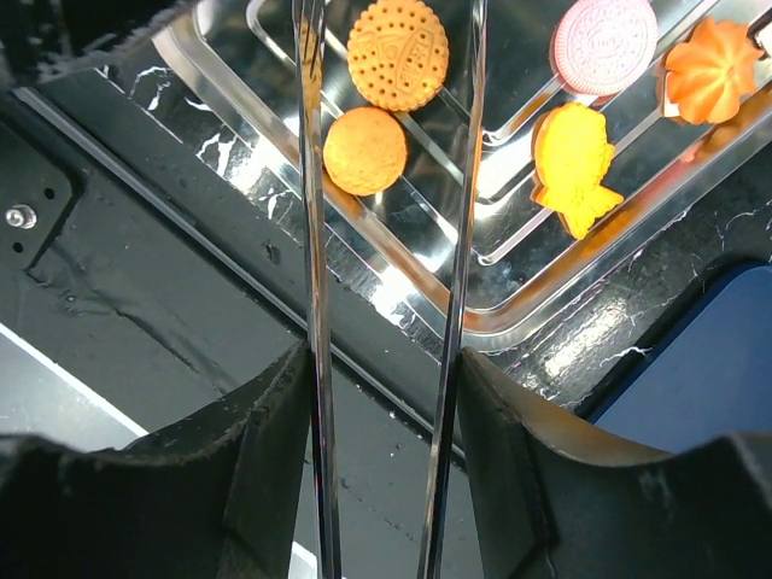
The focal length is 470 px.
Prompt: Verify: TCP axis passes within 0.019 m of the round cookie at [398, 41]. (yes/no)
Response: no

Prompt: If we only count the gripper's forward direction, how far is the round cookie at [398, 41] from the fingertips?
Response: 0.145 m

